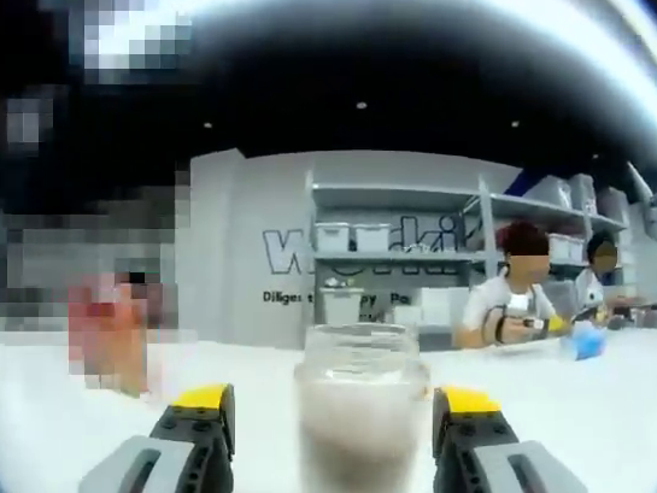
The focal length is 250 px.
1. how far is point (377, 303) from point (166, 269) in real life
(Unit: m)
approximately 2.296m
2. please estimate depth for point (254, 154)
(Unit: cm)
approximately 285.6cm
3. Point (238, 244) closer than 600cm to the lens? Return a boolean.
true
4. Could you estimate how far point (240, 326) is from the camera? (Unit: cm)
approximately 248.8cm
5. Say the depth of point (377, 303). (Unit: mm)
approximately 2375mm
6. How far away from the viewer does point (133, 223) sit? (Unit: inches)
approximately 132.2in
